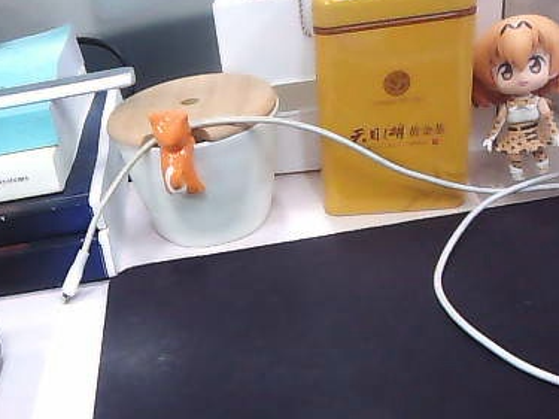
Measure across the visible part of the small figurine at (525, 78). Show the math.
Actual size ≈ 7.8 cm
Endpoints: (525, 15), (525, 155)
Apparent size = 155 − 15 = 140 px
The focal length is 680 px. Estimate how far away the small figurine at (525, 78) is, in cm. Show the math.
Depth = focal length × actual size / apparent size = 680 × 7.8 / 140 = 37.9 cm
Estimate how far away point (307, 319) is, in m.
0.345
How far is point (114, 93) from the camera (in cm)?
54.7
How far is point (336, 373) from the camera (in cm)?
31.0
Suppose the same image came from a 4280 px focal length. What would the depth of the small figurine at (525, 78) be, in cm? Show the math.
Depth = focal length × actual size / apparent size = 4280 × 7.8 / 140 = 238.5 cm
